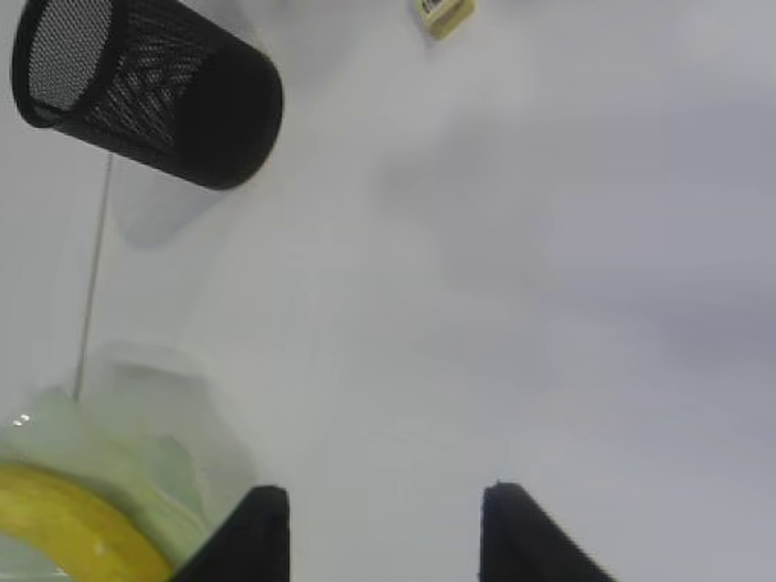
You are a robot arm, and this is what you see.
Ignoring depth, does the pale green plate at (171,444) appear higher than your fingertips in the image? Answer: yes
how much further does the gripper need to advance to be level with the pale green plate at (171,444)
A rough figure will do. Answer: approximately 10 inches
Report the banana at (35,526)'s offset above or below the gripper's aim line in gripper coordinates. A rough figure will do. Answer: 7 inches down
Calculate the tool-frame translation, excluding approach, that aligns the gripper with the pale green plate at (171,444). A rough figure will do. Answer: 5 inches left, then 5 inches down
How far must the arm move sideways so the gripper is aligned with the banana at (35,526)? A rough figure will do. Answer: 7 inches left
